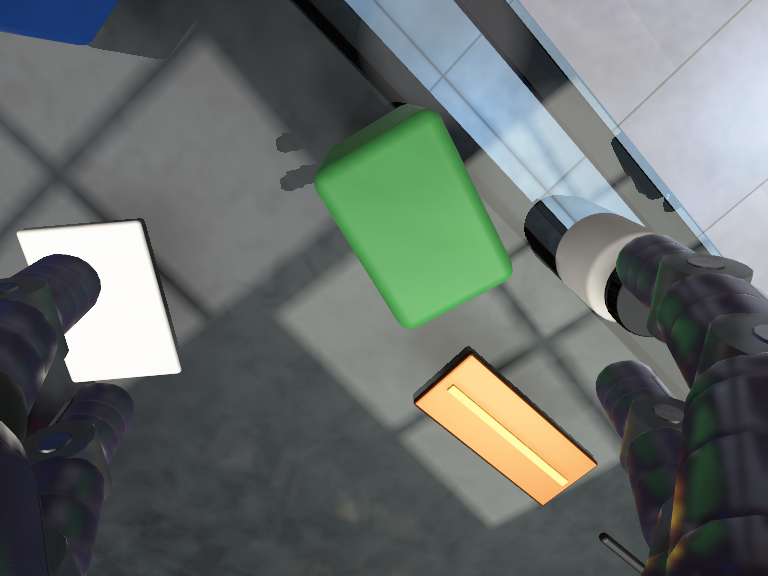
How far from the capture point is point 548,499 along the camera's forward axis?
1.512ft

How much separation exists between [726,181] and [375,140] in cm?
138.5

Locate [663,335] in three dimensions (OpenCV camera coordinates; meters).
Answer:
(0.065, 0.011, 0.110)

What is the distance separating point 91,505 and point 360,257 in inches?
6.22

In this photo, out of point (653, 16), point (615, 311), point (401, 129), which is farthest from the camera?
point (653, 16)

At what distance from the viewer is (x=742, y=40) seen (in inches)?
44.34

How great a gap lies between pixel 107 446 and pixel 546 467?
0.400 m

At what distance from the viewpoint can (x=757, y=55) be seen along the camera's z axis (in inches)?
44.89

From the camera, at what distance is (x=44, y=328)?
0.106m

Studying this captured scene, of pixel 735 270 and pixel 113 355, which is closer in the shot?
pixel 735 270

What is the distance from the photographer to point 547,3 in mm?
1080

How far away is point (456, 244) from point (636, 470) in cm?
14.1

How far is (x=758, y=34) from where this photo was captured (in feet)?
3.684

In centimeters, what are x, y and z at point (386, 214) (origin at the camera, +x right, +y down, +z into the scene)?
(0.1, -3.6, 23.5)

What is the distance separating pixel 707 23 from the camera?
1.109 m

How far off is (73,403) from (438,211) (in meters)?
0.168

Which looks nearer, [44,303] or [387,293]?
[44,303]

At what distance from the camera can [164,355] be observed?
0.387 metres

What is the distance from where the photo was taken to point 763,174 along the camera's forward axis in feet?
4.100

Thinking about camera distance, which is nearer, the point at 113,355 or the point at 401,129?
the point at 401,129

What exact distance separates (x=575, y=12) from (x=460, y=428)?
107.2 centimetres

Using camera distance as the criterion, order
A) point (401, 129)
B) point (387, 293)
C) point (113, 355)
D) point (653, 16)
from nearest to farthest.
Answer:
point (401, 129) → point (387, 293) → point (113, 355) → point (653, 16)

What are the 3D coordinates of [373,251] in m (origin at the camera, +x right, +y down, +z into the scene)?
(-0.005, -0.019, 0.242)
